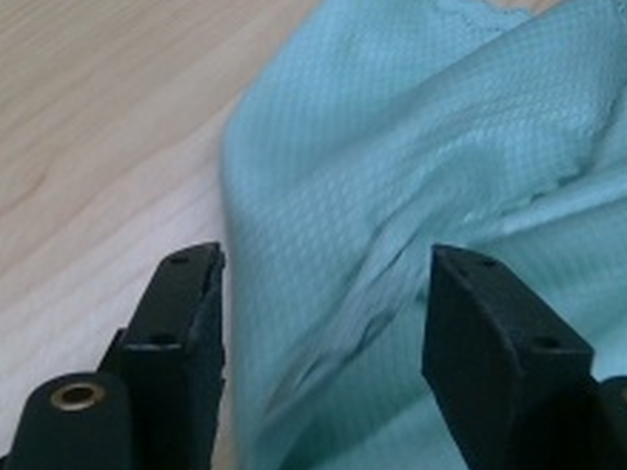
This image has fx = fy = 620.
Operator: Locate the cloth with one point.
Robot: (460,132)
